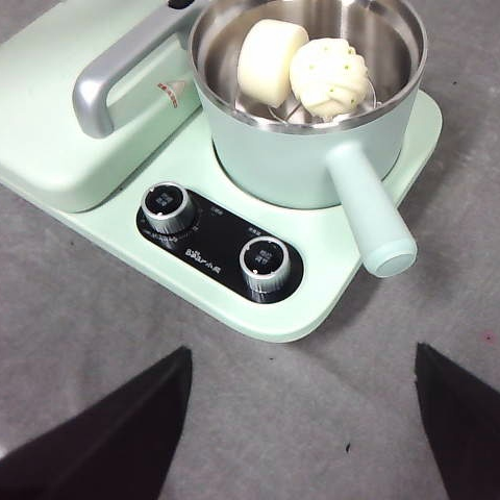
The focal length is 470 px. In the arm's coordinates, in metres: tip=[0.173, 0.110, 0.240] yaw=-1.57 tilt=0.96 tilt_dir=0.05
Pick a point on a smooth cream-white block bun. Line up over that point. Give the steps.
Smooth cream-white block bun: at (273, 41)
Where the gripper would land: (323, 481)
Error right in the picture ~ -0.026 m
Error up in the picture ~ 0.260 m
Picture right, in the arm's axes = (cos(yaw), sin(yaw)) = (cos(-1.57), sin(-1.57)) = (0.001, -1.000)
Picture up, in the arm's axes = (-sin(yaw), cos(yaw)) = (1.000, 0.001)
Move = error right * picture right + error up * picture up = -0.026 * (0.001, -1.000) + 0.260 * (1.000, 0.001) = (0.260, 0.026) m
Target = tip + move = (0.173, 0.110) + (0.260, 0.026) = (0.433, 0.136) m
Length of the move = sqrt(0.260**2 + 0.026**2) = 0.261 m
Lined up before moving (within 0.02 m)? 0.261 >= 0.02, so no
